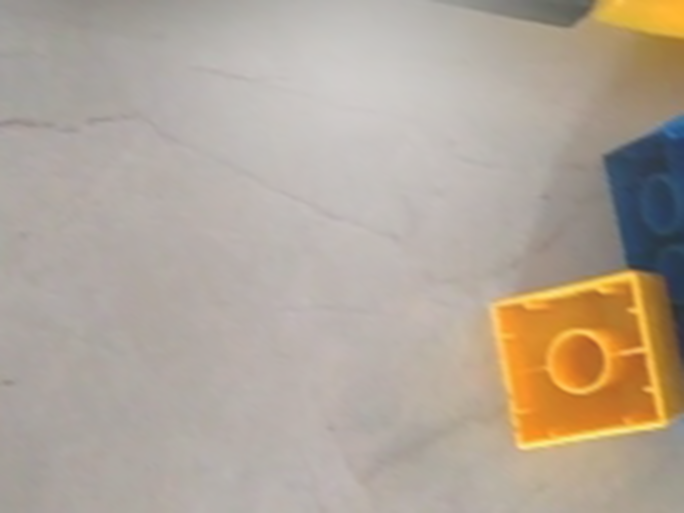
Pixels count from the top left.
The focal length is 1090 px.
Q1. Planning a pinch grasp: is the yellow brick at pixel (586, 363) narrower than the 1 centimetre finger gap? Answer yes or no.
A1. No.

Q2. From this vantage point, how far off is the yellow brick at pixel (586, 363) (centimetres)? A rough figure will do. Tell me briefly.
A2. I'd estimate 22 centimetres.

